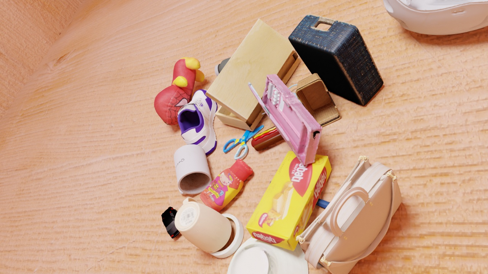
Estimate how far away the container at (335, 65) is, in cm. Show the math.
Opposite edges: (302, 18), (376, 93)
Physical size ~ 22.6 cm
Size in pixels = sqrt((376 - 302)**2 + (93 - 18)**2) = 105 px
Focal length ~ 350 px
Depth = focal length * physical size / size in pixels = 350 * 22.6 / 105 = 75.3 cm
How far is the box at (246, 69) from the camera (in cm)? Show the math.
Opposite edges: (283, 36), (222, 122)
Physical size ~ 27.7 cm
Size in pixels = sqrt((283 - 222)**2 + (122 - 36)**2) = 105 px
Depth = focal length * physical size / size in pixels = 350 * 27.7 / 105 = 92.3 cm
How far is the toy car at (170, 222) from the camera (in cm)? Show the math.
Opposite edges: (169, 207), (172, 238)
Physical size ~ 7.8 cm
Size in pixels = sqrt((172 - 169)**2 + (238 - 207)**2) = 31 px
Depth = focal length * physical size / size in pixels = 350 * 7.8 / 31 = 88.1 cm
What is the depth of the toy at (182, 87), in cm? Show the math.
Opposite edges: (197, 59), (160, 118)
Physical size ~ 21.4 cm
Size in pixels = sqrt((197 - 160)**2 + (118 - 59)**2) = 70 px
Depth = focal length * physical size / size in pixels = 350 * 21.4 / 70 = 107.0 cm
